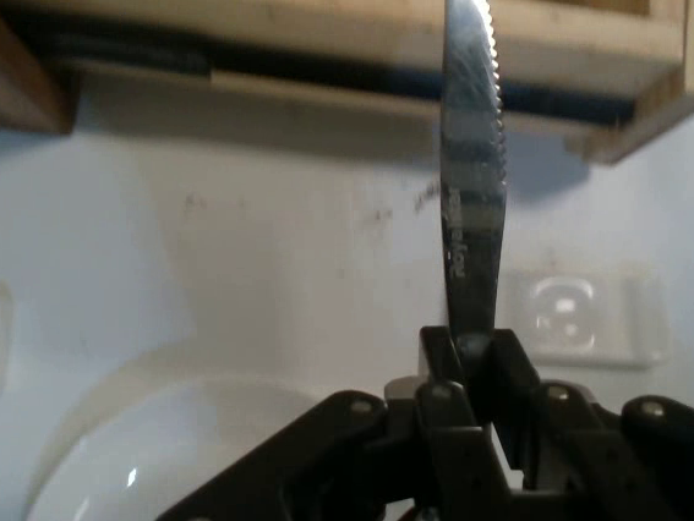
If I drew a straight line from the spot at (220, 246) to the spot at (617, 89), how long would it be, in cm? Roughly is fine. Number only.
19
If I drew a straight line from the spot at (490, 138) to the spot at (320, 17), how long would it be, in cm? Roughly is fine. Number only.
12
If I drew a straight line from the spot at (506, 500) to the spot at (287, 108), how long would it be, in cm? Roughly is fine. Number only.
30
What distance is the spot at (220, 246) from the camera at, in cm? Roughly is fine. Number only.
36
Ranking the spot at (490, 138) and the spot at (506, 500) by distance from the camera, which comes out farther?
spot at (490, 138)
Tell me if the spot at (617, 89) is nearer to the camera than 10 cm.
No
